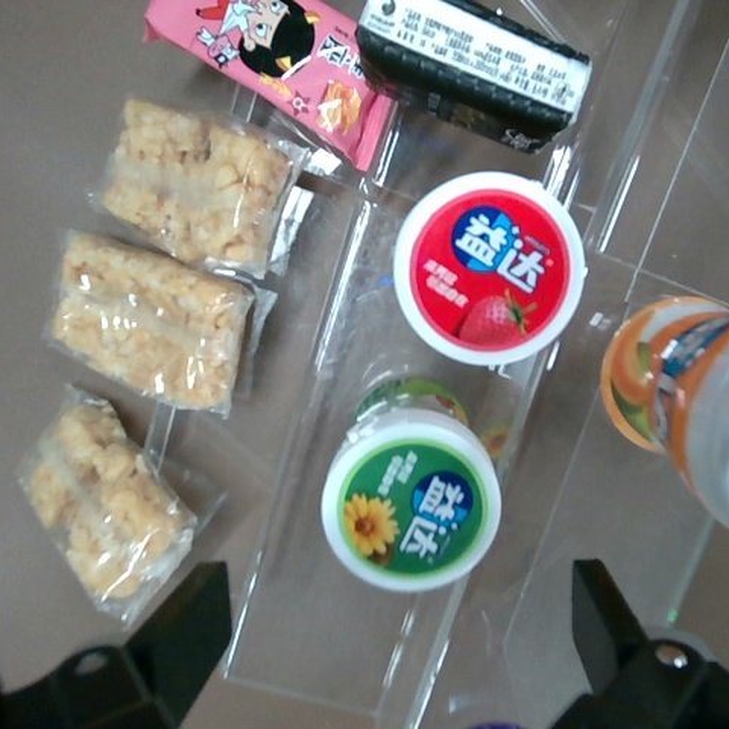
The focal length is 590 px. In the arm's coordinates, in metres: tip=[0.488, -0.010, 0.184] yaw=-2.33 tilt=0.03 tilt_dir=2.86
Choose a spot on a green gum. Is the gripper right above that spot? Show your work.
Green gum: at (410, 501)
Where the gripper would land: (409, 529)
Gap right in the image ≈ 0.001 m
Gap up in the image ≈ 0.008 m
Image right, in the arm's axes = (cos(yaw), sin(yaw)) = (cos(-2.33), sin(-2.33)) = (-0.688, -0.725)
Image up, in the arm's axes = (-sin(yaw), cos(yaw)) = (0.725, -0.688)
Move = gap right * image right + gap up * image up = 0.001 * (-0.688, -0.725) + 0.008 * (0.725, -0.688) = (0.005, -0.006) m
Goal = tip + move = (0.488, -0.010) + (0.005, -0.006) = (0.493, -0.016) m
Length of the move = sqrt(0.005^2 + (-0.006)^2) = 0.008 m
Lined up (within 0.02 m)? 0.008 < 0.02, so yes
